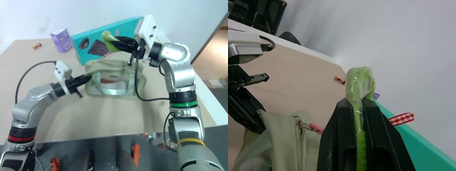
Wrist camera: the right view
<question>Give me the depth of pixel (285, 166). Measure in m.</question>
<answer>Pixel (285, 166) has a depth from the camera of 0.123 m.</answer>
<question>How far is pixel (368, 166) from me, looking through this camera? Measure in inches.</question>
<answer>The camera sees pixel (368, 166) at a depth of 2.4 in.</answer>
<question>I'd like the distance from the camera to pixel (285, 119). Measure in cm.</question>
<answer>The depth of pixel (285, 119) is 15.6 cm.</answer>
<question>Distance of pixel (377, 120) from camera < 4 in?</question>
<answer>yep</answer>
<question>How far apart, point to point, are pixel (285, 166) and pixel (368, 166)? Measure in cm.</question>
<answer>The actual distance between pixel (285, 166) and pixel (368, 166) is close to 9.2 cm.</answer>
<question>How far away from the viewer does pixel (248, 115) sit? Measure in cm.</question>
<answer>Pixel (248, 115) appears at a camera distance of 18.8 cm.</answer>
